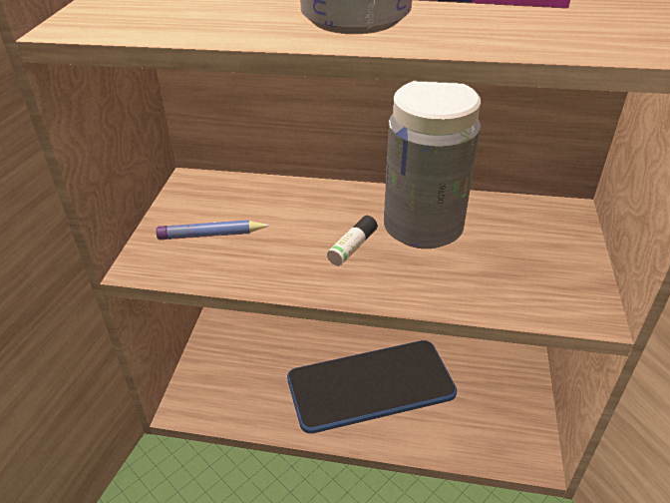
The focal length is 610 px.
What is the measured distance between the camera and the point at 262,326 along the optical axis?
2.110ft

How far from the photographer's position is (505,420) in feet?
1.822

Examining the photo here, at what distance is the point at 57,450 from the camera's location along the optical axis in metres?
0.438

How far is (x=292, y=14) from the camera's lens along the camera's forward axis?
1.127 ft

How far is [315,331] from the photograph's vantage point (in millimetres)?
638

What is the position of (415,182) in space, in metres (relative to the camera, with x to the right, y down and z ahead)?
(0.055, -0.047, 0.420)

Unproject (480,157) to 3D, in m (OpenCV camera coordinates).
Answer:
(0.117, -0.076, 0.500)

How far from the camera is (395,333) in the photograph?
0.635 m

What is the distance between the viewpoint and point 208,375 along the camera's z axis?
594 millimetres

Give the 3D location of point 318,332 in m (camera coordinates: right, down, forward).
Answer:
(-0.017, 0.085, 0.636)

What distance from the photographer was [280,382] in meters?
0.587

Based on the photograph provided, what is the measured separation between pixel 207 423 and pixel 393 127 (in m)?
0.317

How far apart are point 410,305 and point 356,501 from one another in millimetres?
196

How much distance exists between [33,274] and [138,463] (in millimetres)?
234

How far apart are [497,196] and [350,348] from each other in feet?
0.705

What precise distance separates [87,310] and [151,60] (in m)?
0.205

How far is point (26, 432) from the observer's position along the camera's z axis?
0.403m

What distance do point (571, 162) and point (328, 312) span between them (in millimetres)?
234
